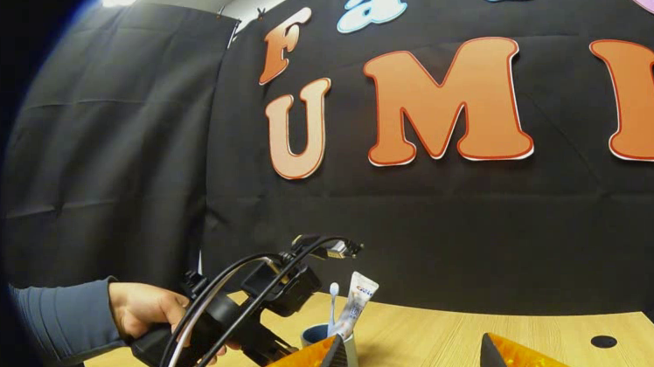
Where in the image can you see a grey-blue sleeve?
[65, 322]

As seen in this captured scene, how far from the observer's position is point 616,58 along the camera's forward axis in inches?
10.23

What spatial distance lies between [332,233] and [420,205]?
26.6 cm

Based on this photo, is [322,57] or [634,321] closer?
[634,321]

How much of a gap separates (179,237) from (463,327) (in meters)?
0.936

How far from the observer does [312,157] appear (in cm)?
77.2

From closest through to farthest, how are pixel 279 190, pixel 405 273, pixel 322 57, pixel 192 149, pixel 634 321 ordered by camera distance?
1. pixel 634 321
2. pixel 405 273
3. pixel 322 57
4. pixel 279 190
5. pixel 192 149

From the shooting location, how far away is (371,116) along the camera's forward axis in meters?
0.639

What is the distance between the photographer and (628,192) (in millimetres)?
272

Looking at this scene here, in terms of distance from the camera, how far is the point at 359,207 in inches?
26.37

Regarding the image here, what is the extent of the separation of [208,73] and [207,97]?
0.134 meters

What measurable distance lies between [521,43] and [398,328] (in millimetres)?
719

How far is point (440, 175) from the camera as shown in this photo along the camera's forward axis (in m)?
0.529

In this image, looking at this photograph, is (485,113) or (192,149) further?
(192,149)

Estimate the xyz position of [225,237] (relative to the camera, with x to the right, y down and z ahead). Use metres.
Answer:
(-0.394, 0.208, 0.990)

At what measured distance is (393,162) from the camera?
59.9 cm

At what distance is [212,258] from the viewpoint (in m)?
1.002

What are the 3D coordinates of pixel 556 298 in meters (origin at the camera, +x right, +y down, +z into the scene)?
(0.437, 0.252, 0.365)
